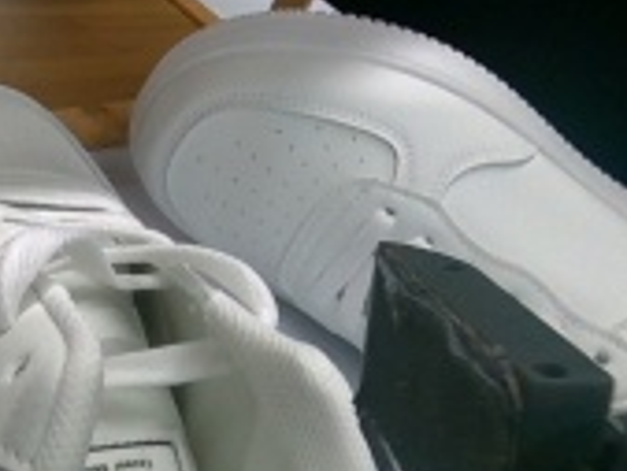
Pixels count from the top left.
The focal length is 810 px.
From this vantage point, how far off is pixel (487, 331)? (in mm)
93 millimetres.
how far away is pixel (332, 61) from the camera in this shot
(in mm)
294 millimetres.
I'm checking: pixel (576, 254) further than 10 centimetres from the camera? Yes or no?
Yes.
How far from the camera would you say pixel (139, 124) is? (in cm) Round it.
31 centimetres.
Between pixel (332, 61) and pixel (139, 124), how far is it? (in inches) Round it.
3 inches.
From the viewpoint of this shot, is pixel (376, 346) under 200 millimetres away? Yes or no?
Yes.
